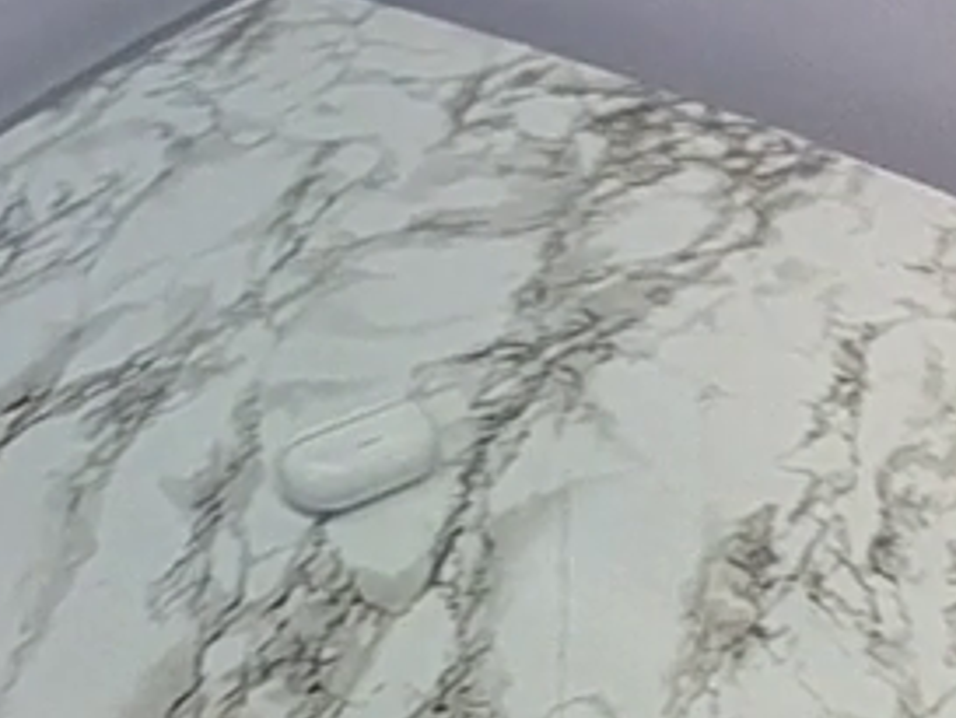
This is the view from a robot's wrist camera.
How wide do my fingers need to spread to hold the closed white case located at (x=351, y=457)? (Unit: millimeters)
Approximately 34 mm.
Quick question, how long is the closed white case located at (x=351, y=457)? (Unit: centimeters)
Approximately 6.8 cm.
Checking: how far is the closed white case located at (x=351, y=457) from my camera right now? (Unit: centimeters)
Approximately 46.0 cm.
